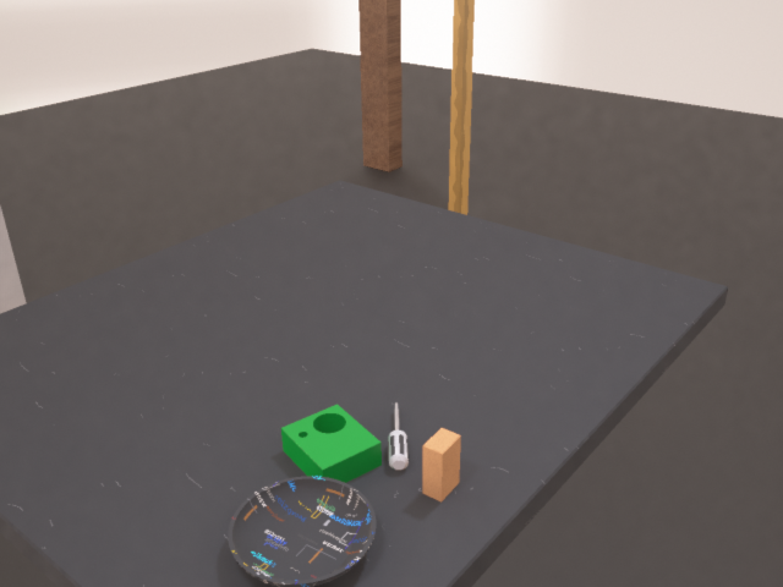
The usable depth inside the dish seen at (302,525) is 0.8in.
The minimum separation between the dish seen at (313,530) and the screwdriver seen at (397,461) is 2.2in.
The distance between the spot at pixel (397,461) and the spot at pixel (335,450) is 2.2in.
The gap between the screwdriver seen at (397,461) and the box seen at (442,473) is 1.1in.
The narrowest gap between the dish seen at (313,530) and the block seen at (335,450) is 0.2in.
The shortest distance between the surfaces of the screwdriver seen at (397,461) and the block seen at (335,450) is 0.2in.
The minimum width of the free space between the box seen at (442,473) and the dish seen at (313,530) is 2.2in.
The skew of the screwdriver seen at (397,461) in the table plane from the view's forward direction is 1°.
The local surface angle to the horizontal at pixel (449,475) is 90°.
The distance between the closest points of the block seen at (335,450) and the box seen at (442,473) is 2.0in.
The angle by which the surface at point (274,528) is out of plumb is 89°.
